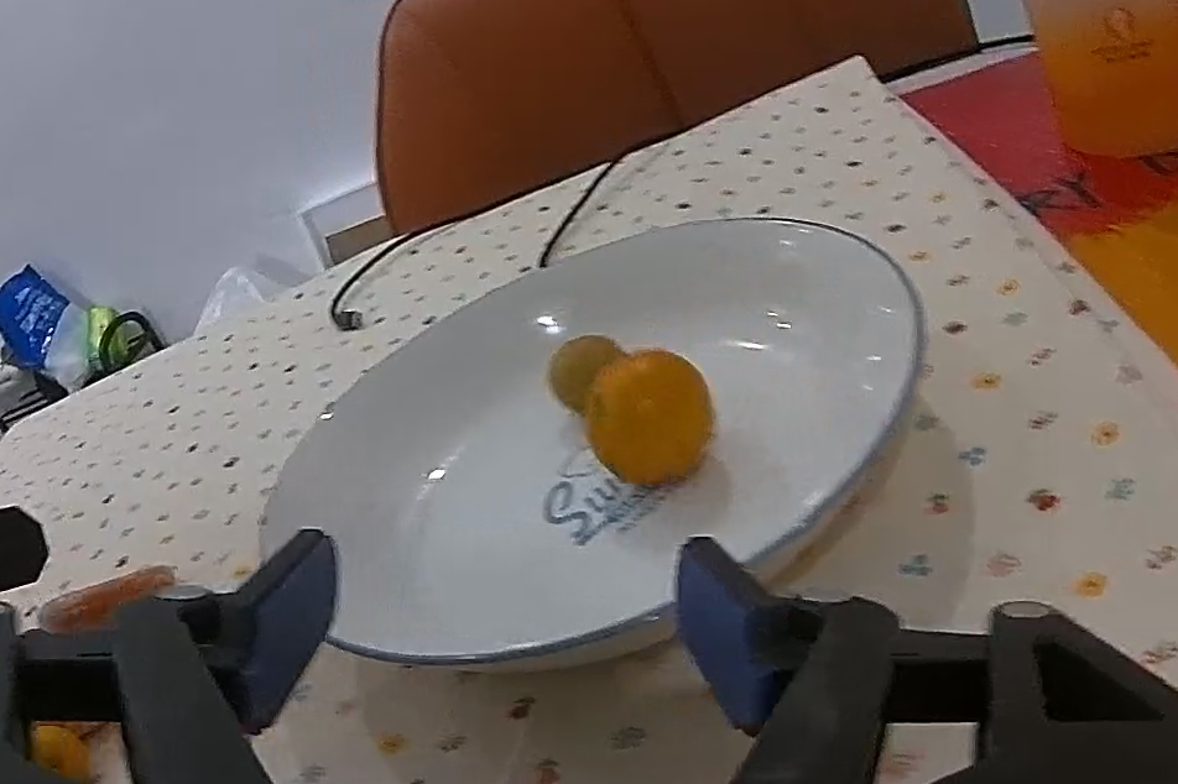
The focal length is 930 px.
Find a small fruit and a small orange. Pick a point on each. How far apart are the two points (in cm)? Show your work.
Small fruit: pixel (58, 749), depth ≈ 24.7 cm
Small orange: pixel (650, 414), depth ≈ 26.0 cm
Gap in the image plane ≈ 21.3 cm
Depth gap = 26.0 - 24.7 = 1.3 cm
Straight-line distance = sqrt(gap in the image plane^2 + depth gap^2) = sqrt(21.3^2 + 1.3^2) = 21.3 cm
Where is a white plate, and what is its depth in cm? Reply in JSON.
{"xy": [485, 538], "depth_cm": 28.5}
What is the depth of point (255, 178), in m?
1.867
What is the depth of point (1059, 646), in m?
0.076
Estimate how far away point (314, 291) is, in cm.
61.7
